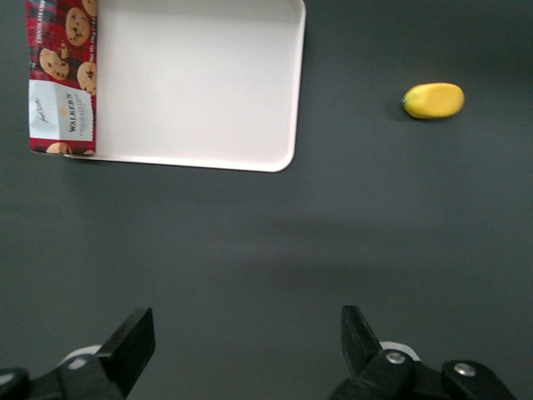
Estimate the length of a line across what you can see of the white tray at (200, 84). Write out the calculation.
Real span ≈ 30.9 cm
Edge pixels: (98, 75), (298, 86)
Span in pixels = sqrt((298 - 98)^2 + (86 - 75)^2) = 200 px
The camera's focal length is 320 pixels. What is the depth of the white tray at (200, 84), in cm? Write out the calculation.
Distance = focal length * real span / span in pixels = 320 * 30.9 / 200 = 49.4 cm
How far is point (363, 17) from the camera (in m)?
0.484
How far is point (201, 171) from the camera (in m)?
0.522
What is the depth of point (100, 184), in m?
0.523
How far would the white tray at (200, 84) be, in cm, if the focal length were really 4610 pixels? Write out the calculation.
Distance = focal length * real span / span in pixels = 4610 * 30.9 / 200 = 712.2 cm
